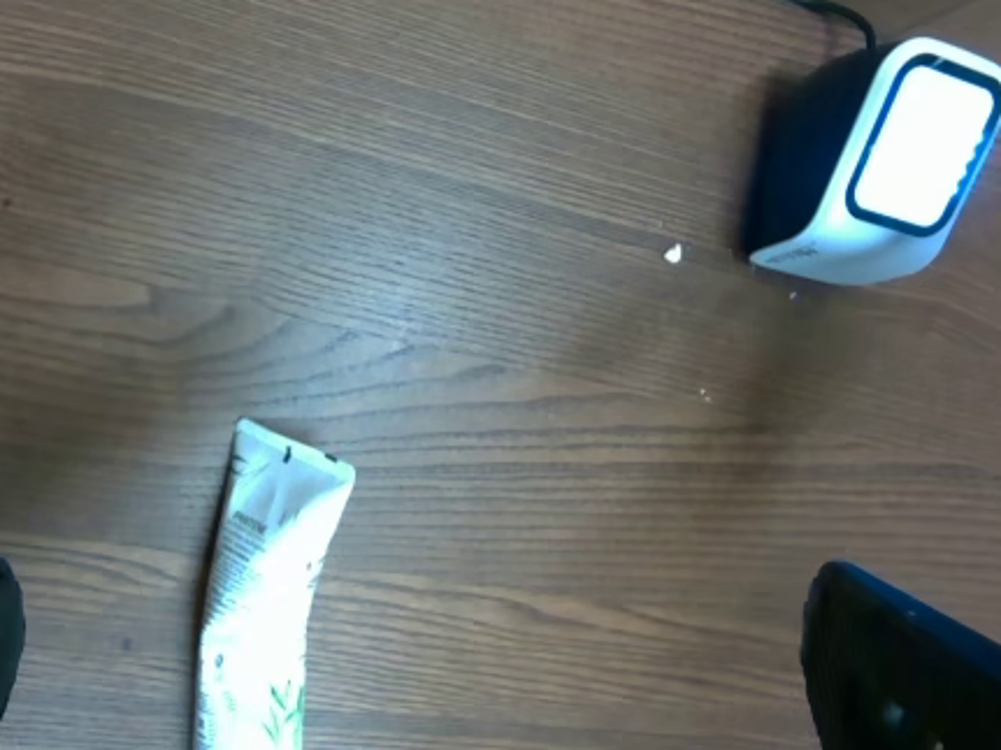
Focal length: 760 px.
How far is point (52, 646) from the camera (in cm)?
34.9
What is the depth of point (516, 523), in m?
0.415
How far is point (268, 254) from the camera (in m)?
0.373
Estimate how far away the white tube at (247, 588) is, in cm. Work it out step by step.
True span: about 4.6 cm
Opposite edges: (211, 582), (311, 600)
Apparent span = sqrt((311 - 211)^2 + (600 - 582)^2) = 102 px
Distance from the camera = focal length * true span / apparent span = 760 * 4.6 / 102 = 34.3 cm
